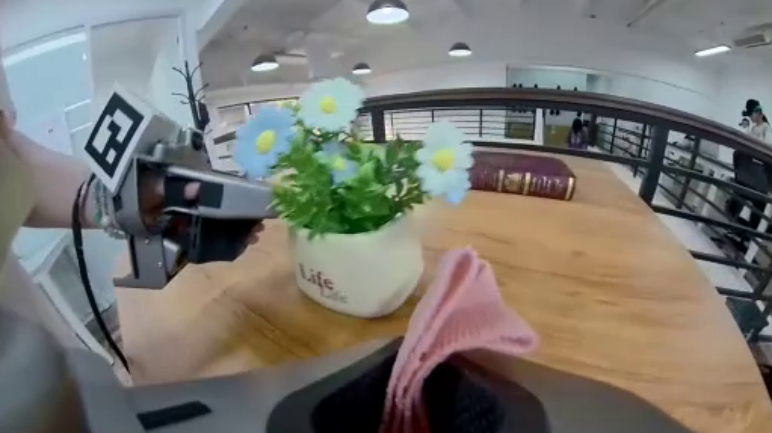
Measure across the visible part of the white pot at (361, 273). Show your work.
Real size ≈ 11.2 cm
Opposite edges: (295, 275), (422, 263)
Size in pixels = √((422 − 295)² + (275 − 263)²) = 128 px
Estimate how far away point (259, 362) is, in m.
0.143
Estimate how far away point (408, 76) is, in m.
5.125
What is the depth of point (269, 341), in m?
0.162
